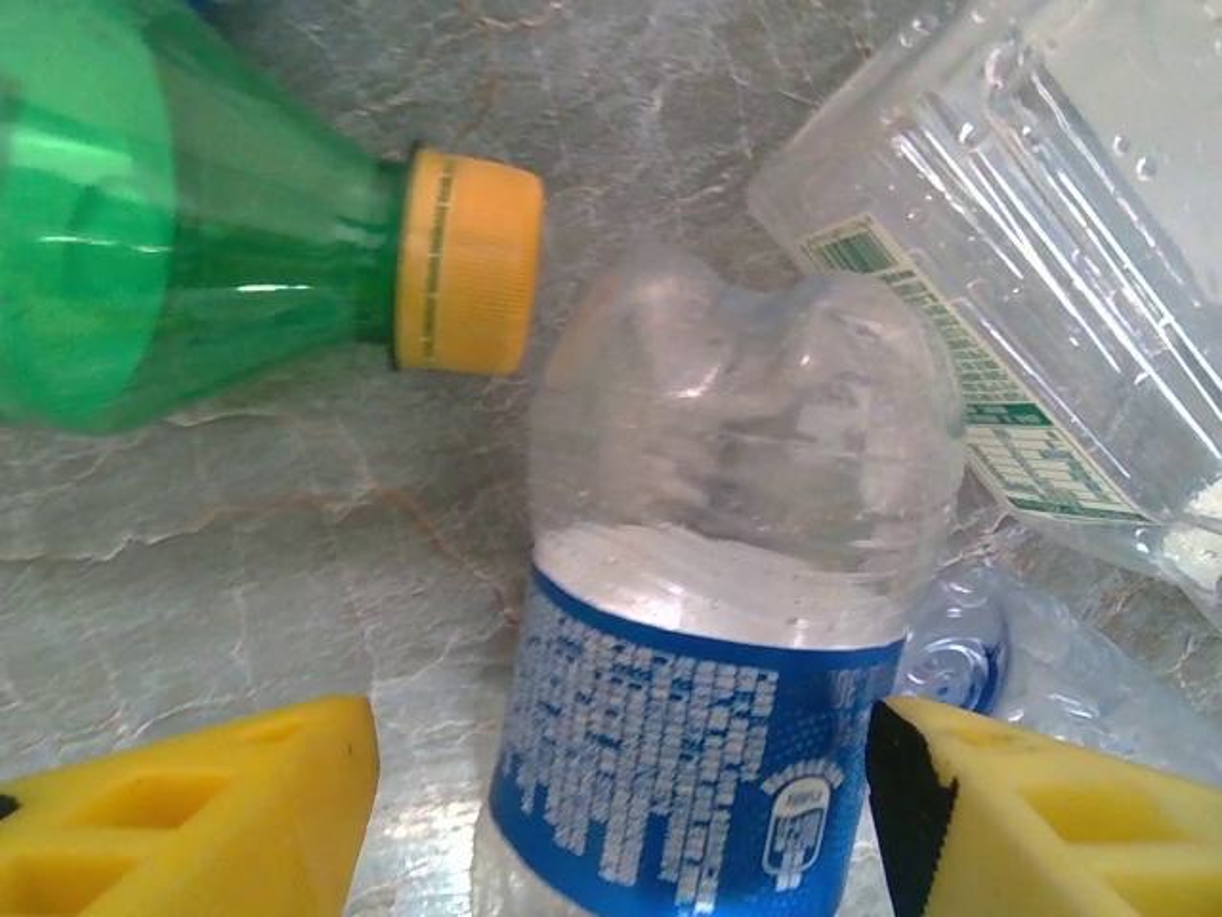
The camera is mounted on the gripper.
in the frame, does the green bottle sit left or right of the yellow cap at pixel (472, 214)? Left.
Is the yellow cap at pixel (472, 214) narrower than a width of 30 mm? Yes.
